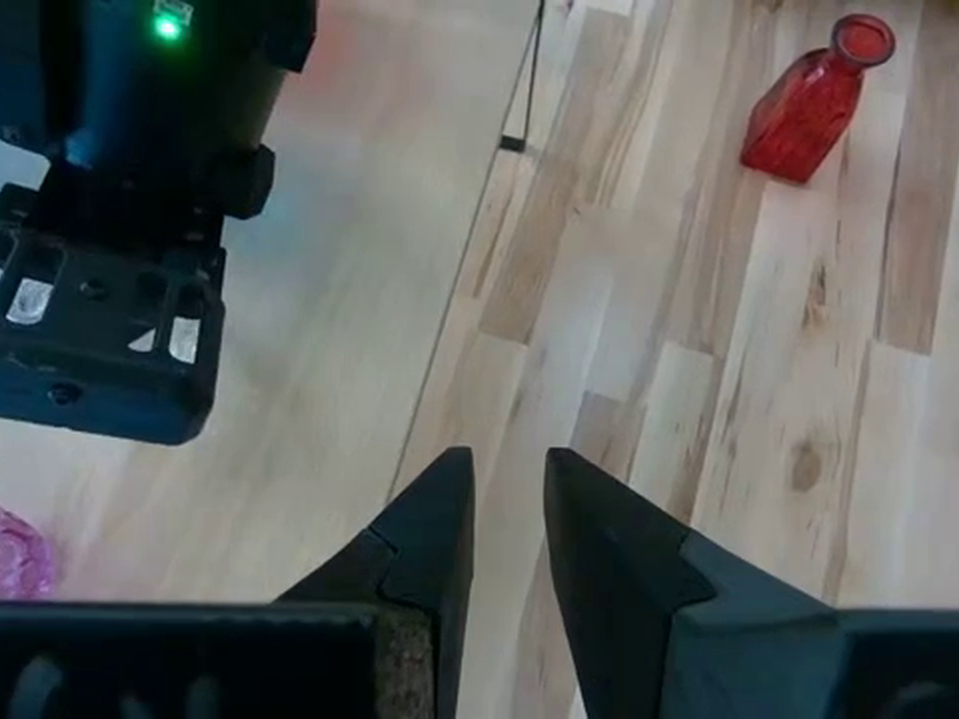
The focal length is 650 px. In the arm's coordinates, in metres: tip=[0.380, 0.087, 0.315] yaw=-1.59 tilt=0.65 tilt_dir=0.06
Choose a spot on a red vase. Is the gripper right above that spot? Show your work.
Red vase: pixel (802, 112)
Spot straight below the gripper: (504, 543)
Error right in the picture ≈ 0.203 m
Error up in the picture ≈ 0.273 m
Picture right, in the arm's axes = (cos(yaw), sin(yaw)) = (cos(-1.59), sin(-1.59)) = (-0.019, -1.000)
Picture up, in the arm's axes = (-sin(yaw), cos(yaw)) = (1.000, -0.019)
Move = error right × picture right + error up × picture up = 0.203 × (-0.019, -1.000) + 0.273 × (1.000, -0.019) = (0.269, -0.208) m
Goal = tip + move = (0.380, 0.087) + (0.269, -0.208) = (0.649, -0.121) m
Length of the move = √(0.269² + (-0.208)²) = 0.340 m
Lined up (within 0.02 m)? 0.340 ≥ 0.02, so no
